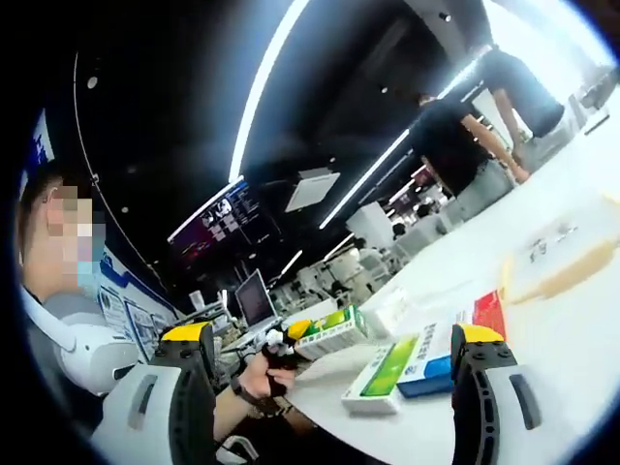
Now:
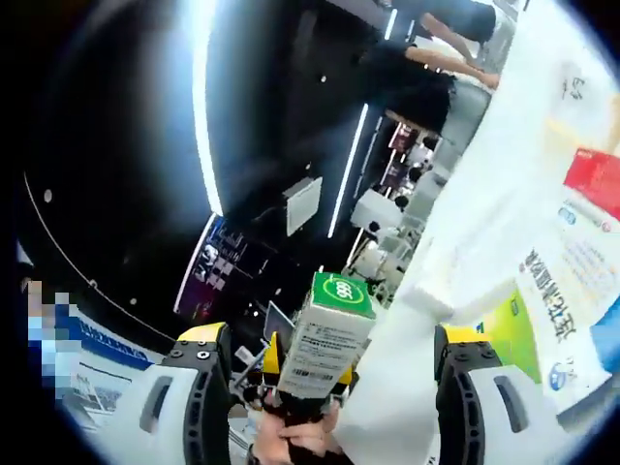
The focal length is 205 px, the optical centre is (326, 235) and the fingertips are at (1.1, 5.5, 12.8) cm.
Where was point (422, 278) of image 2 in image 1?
[381, 308]
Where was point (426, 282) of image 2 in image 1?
[382, 312]
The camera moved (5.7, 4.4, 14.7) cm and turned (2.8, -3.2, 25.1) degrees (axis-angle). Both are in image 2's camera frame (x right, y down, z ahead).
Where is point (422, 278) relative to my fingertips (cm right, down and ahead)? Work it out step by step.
Match in image 1: (381, 308)
Lens distortion: small
Without the rotation = (381, 308) rotated by (-2.8, 3.2, -25.1) degrees = (423, 287)
Disparity in y = 287 - 278 = 9 px, too small to triangulate
Estimated depth ≈ 24.6 cm
Right of the camera ≈ 12.6 cm
Down from the camera ≈ 5.6 cm
Offset = (right, down, depth) - fingertips = (12.6, 5.6, 24.6) - (1.1, 5.5, 12.8) = (11.5, 0.1, 11.8) cm
Would closing now pinch that exact spot? no
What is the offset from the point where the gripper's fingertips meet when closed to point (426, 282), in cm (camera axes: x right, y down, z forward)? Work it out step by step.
Match in image 1: (382, 312)
Lens distortion: small
Without the rotation = (382, 312) rotated by (-2.8, 3.2, -25.1) degrees = (426, 290)
Disparity in y = 290 - 282 = 8 px, too small to triangulate
Estimated depth ≈ 24.1 cm
Right of the camera ≈ 13.0 cm
Down from the camera ≈ 6.1 cm
Offset = (right, down, depth) - fingertips = (13.0, 6.1, 24.1) - (1.1, 5.5, 12.8) = (11.9, 0.6, 11.3) cm
Would closing now pinch that exact spot? no
